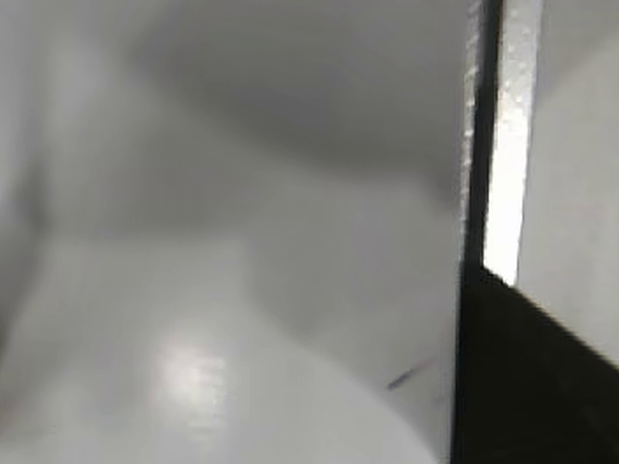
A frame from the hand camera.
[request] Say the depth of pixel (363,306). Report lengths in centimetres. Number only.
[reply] 10.4
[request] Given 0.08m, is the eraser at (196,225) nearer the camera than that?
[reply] No
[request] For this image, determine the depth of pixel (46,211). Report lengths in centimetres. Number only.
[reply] 9.7
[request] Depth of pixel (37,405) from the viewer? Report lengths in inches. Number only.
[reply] 4.3
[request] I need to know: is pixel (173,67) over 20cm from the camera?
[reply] No
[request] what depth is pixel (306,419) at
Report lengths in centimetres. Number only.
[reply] 11.1
